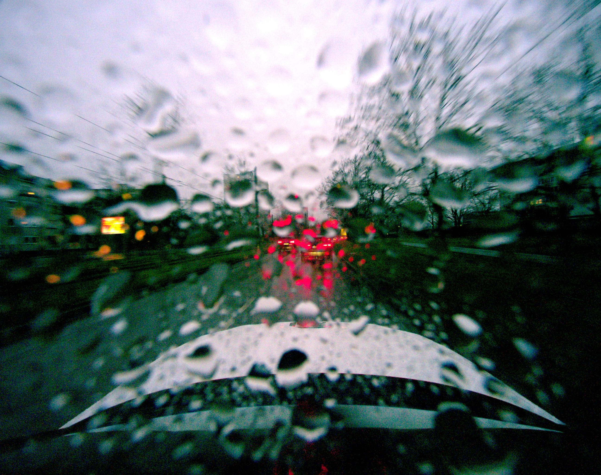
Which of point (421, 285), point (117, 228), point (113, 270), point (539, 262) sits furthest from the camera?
point (117, 228)

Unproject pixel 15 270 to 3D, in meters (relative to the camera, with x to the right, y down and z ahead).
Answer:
(-15.25, 1.81, 11.87)

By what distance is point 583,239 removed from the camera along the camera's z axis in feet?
65.2

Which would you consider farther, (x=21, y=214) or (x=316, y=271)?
(x=21, y=214)

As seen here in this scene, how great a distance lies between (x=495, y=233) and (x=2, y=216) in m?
77.5

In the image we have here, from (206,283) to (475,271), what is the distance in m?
8.84

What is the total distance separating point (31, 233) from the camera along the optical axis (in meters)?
38.4

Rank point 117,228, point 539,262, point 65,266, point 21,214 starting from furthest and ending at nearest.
point 21,214 → point 117,228 → point 65,266 → point 539,262

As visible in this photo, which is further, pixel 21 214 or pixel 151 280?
pixel 21 214

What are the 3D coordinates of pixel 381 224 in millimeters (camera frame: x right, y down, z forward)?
(6755, -1021, 19821)

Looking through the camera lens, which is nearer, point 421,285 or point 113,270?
point 421,285

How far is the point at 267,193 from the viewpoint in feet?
94.4

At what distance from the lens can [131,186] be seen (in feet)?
62.3

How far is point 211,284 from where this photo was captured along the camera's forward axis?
7.57m

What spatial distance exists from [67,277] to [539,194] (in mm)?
26041

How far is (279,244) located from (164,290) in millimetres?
15428

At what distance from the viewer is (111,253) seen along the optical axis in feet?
101

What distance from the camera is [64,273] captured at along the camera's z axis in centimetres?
1048

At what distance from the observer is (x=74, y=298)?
5.15m

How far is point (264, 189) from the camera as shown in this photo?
73.1ft

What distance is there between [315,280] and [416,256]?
584 centimetres

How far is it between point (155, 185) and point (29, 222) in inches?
1989

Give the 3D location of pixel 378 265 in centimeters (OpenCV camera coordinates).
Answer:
(313, 124, 947)
